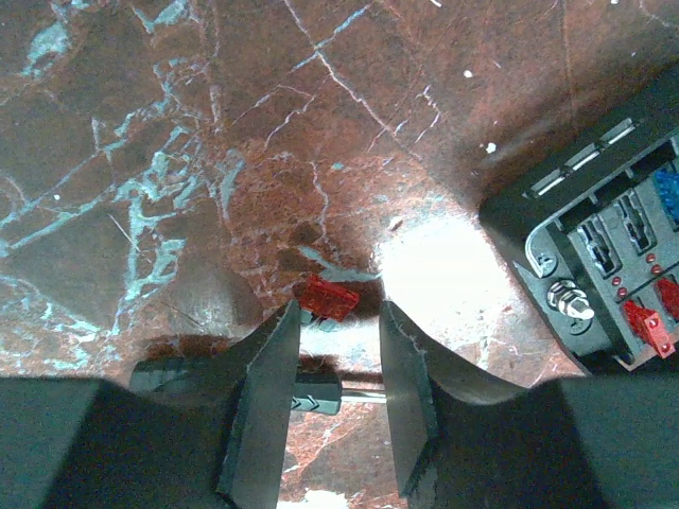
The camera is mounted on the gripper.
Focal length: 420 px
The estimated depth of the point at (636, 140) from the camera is 0.11 m.
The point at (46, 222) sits 0.13 m from the camera.
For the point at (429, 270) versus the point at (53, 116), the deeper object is the point at (429, 270).
